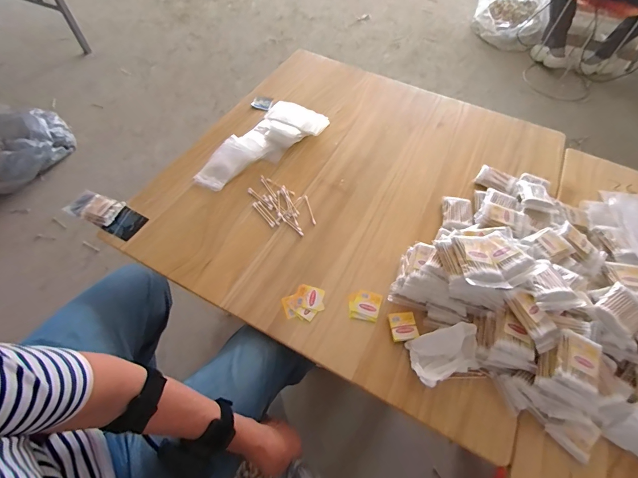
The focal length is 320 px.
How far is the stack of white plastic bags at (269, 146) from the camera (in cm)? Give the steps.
Edges: (195, 182), (312, 110)
True size ≈ 31.2 cm
Size in pixels = √((312 − 195)² + (182 − 110)²) = 137 px
Depth = focal length × true size / size in pixels = 320 × 31.2 / 137 = 72.9 cm
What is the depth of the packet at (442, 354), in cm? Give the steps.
Edges: (410, 366), (476, 338)
True size ≈ 10.7 cm
Size in pixels = √((476 − 410)² + (366 − 338)²) = 72 px
Depth = focal length × true size / size in pixels = 320 × 10.7 / 72 = 47.6 cm
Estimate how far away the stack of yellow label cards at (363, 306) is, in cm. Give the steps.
Edges: (348, 302), (380, 308)
True size ≈ 5.5 cm
Size in pixels = √((380 − 348)² + (308 − 302)²) = 33 px
Depth = focal length × true size / size in pixels = 320 × 5.5 / 33 = 53.3 cm
